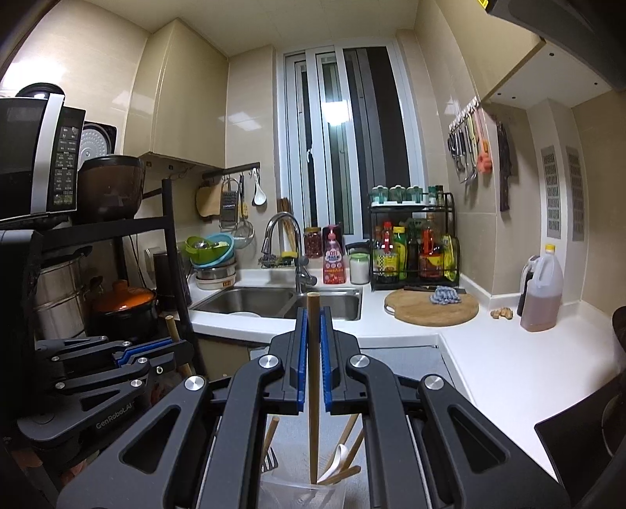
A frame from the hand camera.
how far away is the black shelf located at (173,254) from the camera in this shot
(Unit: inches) about 27.0 inches
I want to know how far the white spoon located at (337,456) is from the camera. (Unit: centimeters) about 17.6 centimeters
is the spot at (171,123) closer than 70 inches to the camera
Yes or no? yes
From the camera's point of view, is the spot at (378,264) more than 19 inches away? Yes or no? yes
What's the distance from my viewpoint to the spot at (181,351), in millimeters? about 150 millimeters
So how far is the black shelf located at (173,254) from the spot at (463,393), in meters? about 0.869 meters
